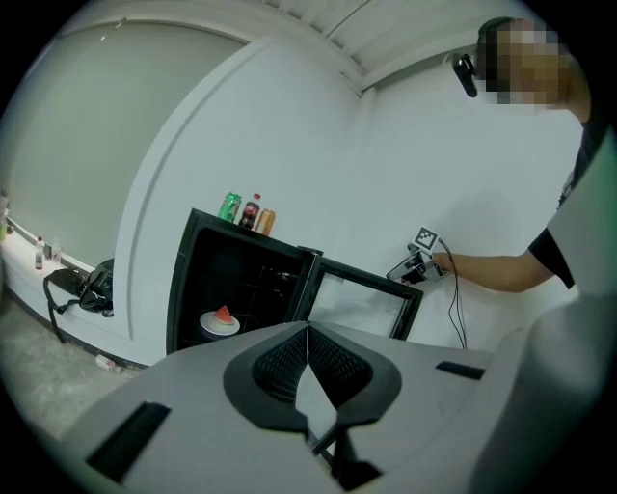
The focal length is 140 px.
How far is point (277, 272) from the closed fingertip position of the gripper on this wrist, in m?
0.448

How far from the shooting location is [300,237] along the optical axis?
0.850 metres

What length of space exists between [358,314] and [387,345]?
18.47 inches

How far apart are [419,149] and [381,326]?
0.886 m

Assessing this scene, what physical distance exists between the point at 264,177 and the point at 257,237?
18.56 inches

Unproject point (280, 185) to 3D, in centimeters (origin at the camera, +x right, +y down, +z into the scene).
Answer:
(-15.5, -33.9, 74.6)

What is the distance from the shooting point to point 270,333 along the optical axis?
85mm

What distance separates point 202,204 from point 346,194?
789mm

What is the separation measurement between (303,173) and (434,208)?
69.9cm

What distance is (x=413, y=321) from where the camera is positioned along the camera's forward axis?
416 mm

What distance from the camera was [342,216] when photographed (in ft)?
2.752

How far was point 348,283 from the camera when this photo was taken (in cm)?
46.9

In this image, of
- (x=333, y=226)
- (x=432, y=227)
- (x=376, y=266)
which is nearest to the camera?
(x=432, y=227)

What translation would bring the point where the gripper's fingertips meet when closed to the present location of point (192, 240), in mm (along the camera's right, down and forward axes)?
(-283, -71, 181)

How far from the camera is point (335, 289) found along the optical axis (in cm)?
46.6

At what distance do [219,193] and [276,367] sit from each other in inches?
29.08

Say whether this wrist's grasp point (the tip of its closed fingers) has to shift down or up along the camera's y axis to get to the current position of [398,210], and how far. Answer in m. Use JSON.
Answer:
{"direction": "up", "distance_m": 0.227}

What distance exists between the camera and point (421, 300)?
434 mm

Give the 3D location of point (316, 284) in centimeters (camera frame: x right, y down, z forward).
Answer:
(2.5, 11.4, 44.6)

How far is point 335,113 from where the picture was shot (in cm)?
86.4

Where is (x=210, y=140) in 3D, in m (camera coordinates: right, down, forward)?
(-0.474, -0.522, 0.528)

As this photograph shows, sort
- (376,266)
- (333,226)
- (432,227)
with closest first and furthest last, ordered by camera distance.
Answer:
(432,227), (376,266), (333,226)

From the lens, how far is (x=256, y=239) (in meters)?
0.383

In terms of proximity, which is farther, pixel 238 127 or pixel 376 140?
pixel 376 140

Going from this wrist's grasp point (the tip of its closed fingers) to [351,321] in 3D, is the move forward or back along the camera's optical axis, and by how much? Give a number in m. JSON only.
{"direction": "forward", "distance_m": 0.363}

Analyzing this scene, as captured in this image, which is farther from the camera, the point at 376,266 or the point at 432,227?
the point at 376,266
